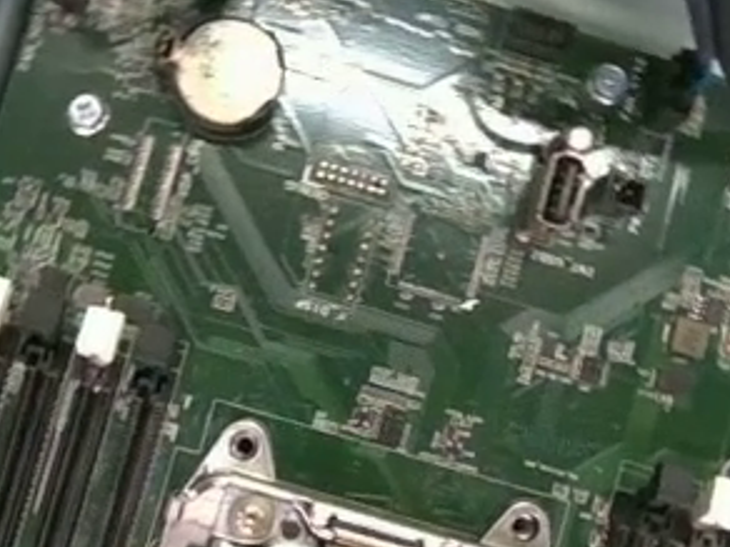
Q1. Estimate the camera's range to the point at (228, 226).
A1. roughly 19.1 centimeters

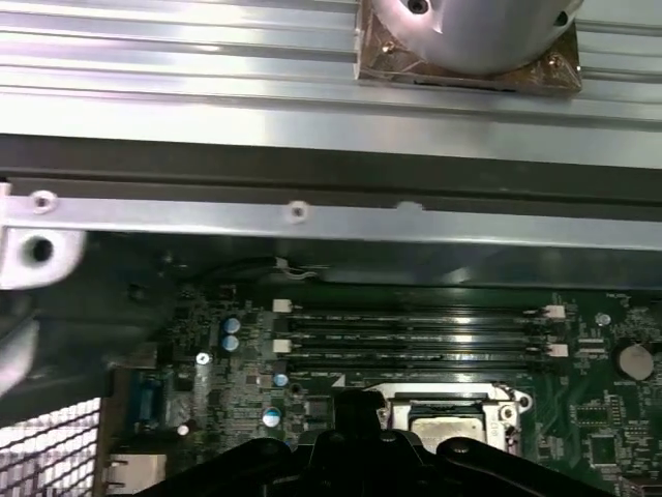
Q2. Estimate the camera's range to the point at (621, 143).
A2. roughly 28.9 centimeters

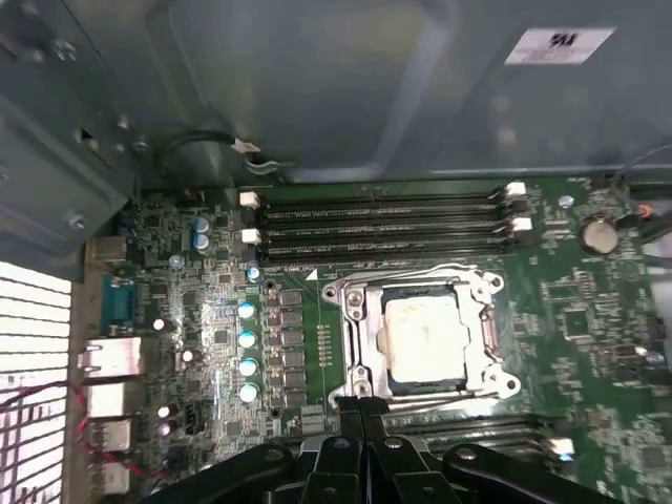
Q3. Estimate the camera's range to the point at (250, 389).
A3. roughly 20.6 centimeters

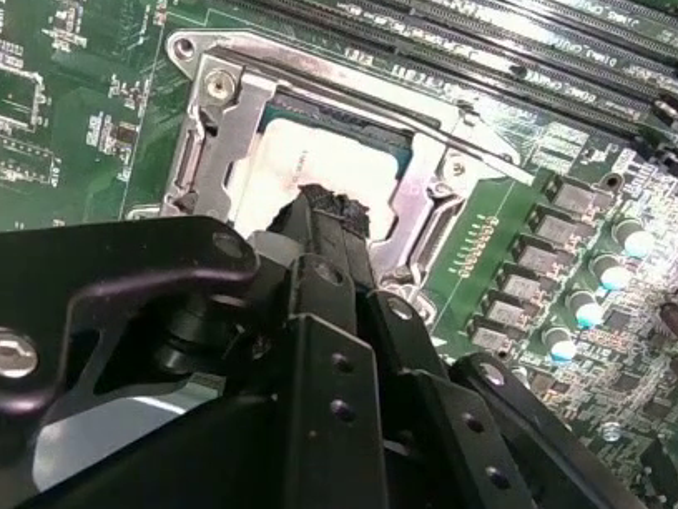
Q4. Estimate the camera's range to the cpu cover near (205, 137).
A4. roughly 18.4 centimeters

